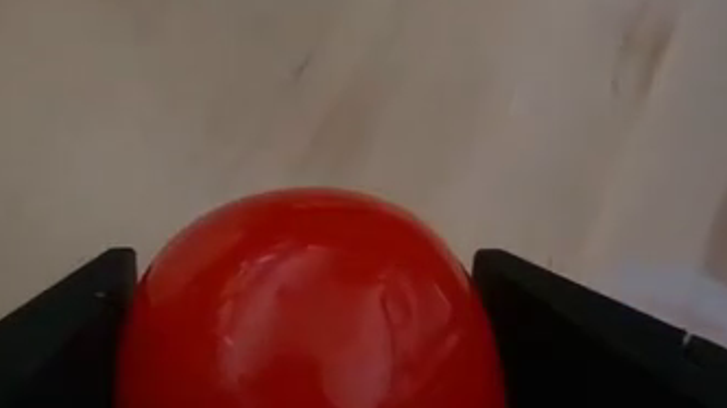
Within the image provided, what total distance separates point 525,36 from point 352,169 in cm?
7.9

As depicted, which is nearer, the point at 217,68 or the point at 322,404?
the point at 322,404

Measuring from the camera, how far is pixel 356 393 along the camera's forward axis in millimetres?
79

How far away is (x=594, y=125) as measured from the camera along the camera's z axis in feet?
0.812

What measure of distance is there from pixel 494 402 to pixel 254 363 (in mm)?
31

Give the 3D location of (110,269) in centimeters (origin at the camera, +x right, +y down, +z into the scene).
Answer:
(-3.5, 0.9, 9.3)

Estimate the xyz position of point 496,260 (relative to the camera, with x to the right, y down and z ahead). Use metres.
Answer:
(0.018, 0.008, 0.106)

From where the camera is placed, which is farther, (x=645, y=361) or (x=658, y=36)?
(x=658, y=36)

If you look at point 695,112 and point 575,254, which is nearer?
point 575,254

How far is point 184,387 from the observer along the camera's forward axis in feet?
0.255

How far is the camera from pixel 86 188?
0.179 m

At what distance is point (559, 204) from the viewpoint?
23.7cm

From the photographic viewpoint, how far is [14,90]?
0.574 ft

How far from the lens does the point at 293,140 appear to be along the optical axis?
20.5cm

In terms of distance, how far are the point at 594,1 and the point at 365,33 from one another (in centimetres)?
8.8

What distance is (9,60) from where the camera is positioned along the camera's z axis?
6.91 inches

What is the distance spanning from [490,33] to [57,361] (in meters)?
0.197

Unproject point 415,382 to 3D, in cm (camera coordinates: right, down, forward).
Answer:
(0.5, 2.0, 8.2)

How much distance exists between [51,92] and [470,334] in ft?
0.457

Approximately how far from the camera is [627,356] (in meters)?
0.076

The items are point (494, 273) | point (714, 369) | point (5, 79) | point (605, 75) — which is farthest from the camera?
point (605, 75)

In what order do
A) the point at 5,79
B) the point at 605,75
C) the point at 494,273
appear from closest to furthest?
the point at 494,273, the point at 5,79, the point at 605,75

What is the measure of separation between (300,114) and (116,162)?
5.5 centimetres
